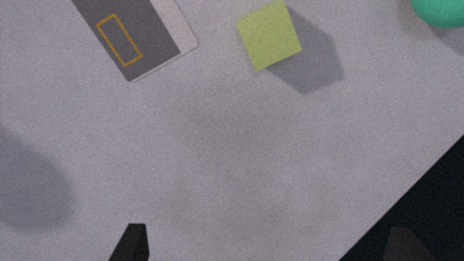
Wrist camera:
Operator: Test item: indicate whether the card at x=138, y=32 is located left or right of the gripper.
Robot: Left.
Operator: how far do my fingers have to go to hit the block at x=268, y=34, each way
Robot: 0.8 cm to the right; 5.2 cm up; 9.5 cm forward.
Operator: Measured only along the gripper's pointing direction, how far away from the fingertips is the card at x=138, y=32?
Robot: 12.2 cm.
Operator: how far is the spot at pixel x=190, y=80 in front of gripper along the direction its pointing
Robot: 12.2 cm.
